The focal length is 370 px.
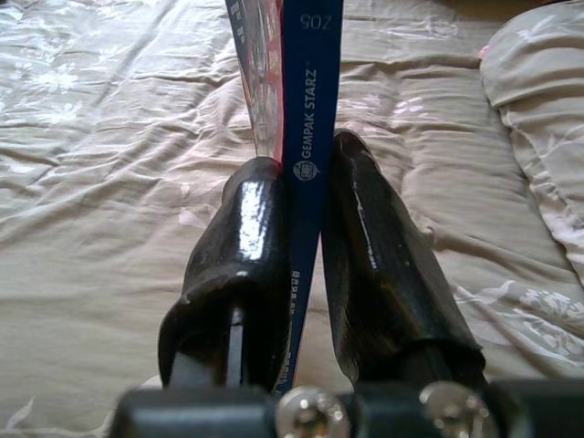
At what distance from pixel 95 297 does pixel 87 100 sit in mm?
352

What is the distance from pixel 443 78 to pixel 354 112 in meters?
0.181

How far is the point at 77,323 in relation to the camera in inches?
12.19

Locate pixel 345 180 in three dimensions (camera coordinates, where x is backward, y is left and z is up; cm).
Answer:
(-7.1, -1.1, 0.7)

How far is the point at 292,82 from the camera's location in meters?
0.066

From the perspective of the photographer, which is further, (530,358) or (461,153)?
(461,153)

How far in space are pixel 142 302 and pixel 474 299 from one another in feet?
0.963

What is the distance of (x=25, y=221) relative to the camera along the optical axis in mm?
384

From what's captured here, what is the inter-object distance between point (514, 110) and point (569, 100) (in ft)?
0.226

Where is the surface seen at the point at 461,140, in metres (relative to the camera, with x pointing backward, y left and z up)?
(-0.483, -0.231, 0.101)

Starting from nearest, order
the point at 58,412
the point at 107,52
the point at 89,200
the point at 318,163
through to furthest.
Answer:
the point at 318,163
the point at 58,412
the point at 89,200
the point at 107,52

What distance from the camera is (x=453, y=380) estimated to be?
0.065m

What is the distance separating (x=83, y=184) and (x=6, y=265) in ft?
0.379

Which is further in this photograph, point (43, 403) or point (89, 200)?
point (89, 200)

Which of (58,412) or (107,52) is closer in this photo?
(58,412)

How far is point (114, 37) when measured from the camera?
67.8cm

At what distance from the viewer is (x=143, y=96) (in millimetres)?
550

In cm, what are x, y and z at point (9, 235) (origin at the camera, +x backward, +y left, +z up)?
(-37.1, 28.7, -2.0)

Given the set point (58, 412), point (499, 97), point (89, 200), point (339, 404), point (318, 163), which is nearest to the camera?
point (339, 404)

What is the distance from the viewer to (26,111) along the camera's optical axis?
20.47 inches

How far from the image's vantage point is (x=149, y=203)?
402 millimetres

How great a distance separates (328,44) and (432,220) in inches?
14.12

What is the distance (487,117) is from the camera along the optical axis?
0.516m
